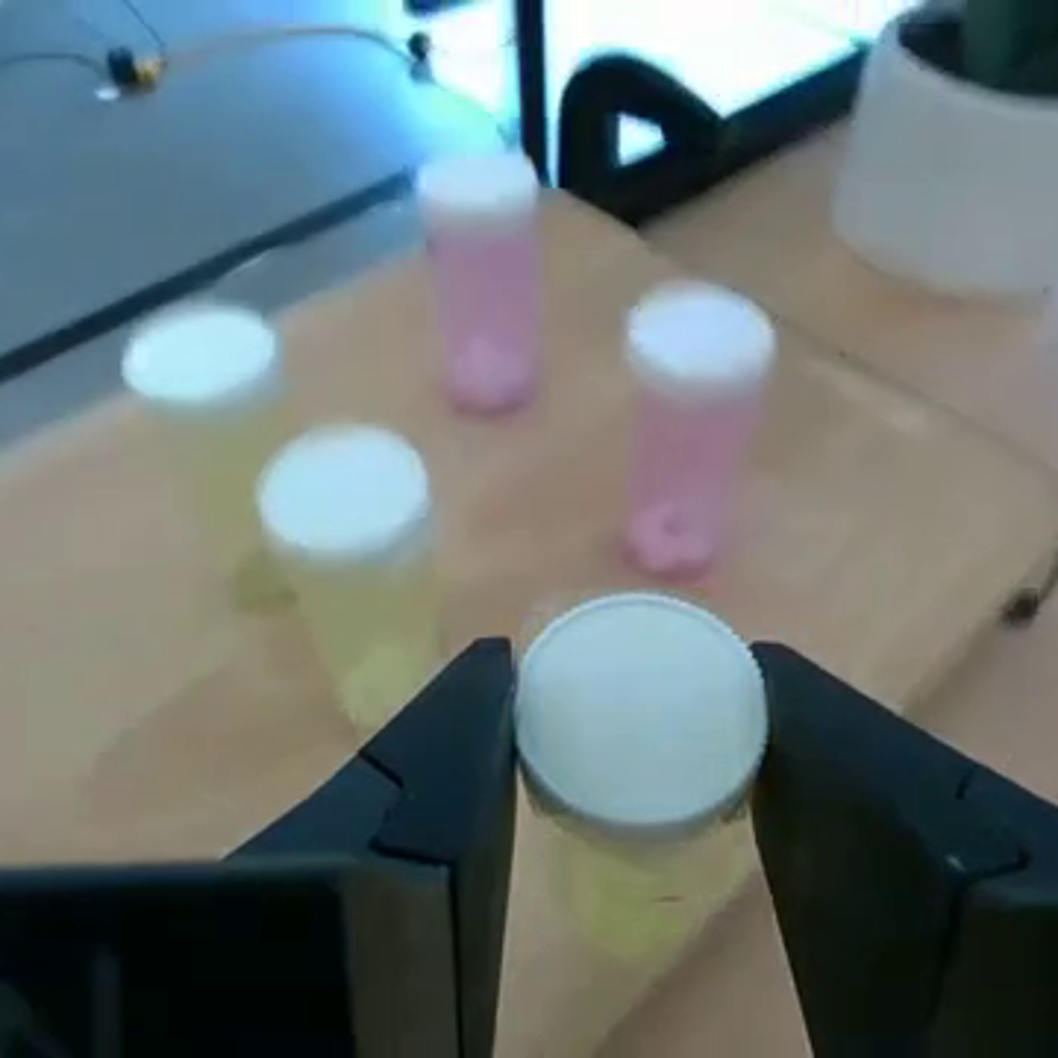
> Turn the image upside down: which of the white cap located at x=639, y=674 or the bottle located at x=474, y=189 would now appear lower?
the bottle
> If every pixel's y is replaced by the image height minus y, which side of the bottle located at x=474, y=189 does the white cap located at x=639, y=674 land on, left or right?
right
> If the bottle located at x=474, y=189 were perfectly sharp in this shot, would any blur on the white cap located at x=639, y=674 come from it being behind the focus or in front of the focus?
in front of the focus
> If things can only be pushed rightward in the camera's view, which of the bottle located at x=474, y=189 or the white cap located at x=639, y=674 should be pushed to widen the gap between them?
the white cap
> Would a student be correct in claiming the camera is closer to the white cap located at x=639, y=674 than to the bottle located at x=474, y=189?
yes
